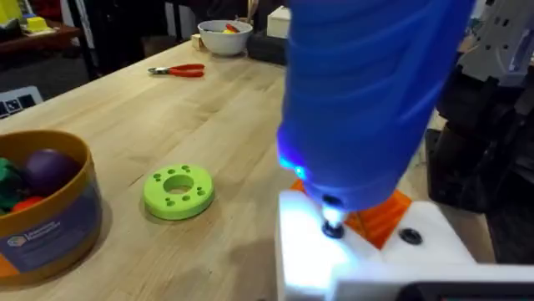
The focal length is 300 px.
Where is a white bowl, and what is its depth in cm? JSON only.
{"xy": [225, 44], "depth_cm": 82.2}
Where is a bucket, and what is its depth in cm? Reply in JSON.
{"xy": [48, 232], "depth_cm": 26.5}
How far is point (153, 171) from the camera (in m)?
0.437
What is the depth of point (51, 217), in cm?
25.9
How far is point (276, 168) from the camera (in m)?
0.457
